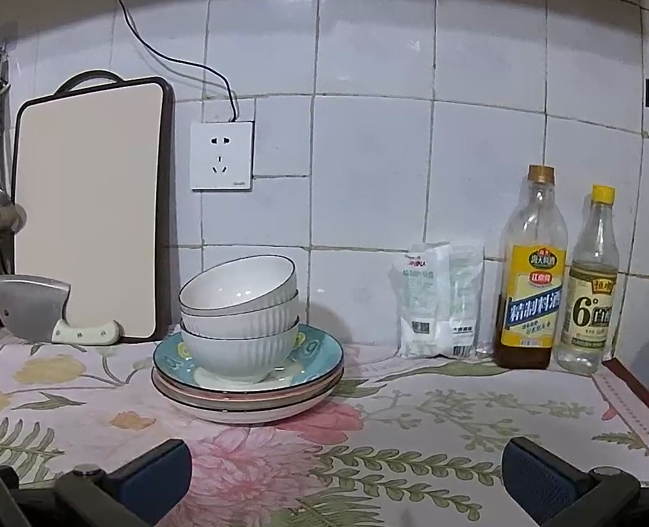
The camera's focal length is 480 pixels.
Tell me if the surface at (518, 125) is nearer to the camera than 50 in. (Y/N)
Y.
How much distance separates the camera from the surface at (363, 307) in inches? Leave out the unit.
26.0
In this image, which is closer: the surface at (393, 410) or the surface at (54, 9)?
surface at (393, 410)
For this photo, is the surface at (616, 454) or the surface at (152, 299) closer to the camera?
surface at (616, 454)
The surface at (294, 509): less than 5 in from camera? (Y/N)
N.
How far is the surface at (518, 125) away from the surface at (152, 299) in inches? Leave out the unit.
21.3
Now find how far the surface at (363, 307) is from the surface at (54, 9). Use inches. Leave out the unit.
27.4
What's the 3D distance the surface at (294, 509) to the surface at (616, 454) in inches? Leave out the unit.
12.3
